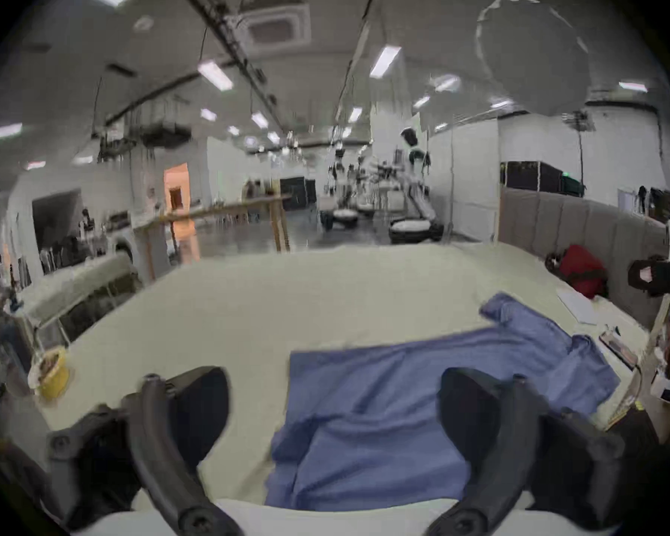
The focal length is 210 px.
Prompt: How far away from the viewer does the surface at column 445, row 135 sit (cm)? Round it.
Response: 286 centimetres

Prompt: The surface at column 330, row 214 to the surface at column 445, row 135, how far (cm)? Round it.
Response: 253 centimetres

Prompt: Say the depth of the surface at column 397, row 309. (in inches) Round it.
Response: 21 inches

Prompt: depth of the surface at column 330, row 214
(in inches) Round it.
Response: 150 inches

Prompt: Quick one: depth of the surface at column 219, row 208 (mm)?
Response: 1718 millimetres

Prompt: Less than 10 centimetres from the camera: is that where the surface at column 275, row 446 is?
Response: no

